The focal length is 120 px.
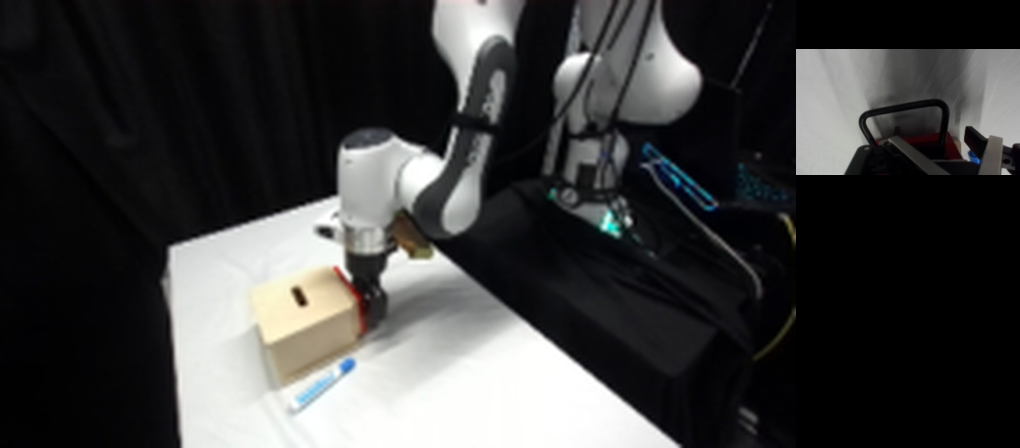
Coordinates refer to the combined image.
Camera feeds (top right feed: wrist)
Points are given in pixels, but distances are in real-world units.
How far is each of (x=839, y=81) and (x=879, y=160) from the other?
0.125 meters

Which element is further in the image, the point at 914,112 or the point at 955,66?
the point at 914,112

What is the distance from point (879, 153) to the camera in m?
0.103

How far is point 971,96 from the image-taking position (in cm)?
16.8

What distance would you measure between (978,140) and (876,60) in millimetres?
147

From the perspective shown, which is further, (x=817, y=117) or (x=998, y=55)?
(x=817, y=117)

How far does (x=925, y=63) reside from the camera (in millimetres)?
153

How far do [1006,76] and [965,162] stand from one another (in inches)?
5.56

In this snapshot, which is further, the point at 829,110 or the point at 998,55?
the point at 829,110

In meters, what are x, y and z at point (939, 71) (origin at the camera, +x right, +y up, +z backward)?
(0.040, 0.055, -0.157)

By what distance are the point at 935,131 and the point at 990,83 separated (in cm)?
10.0

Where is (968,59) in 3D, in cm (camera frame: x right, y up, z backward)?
(7.5, 6.8, -15.1)

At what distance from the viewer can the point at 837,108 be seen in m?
0.178

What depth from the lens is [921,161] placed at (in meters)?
0.080

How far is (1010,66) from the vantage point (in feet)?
0.502

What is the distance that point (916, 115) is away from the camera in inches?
7.08

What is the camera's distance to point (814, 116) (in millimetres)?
183
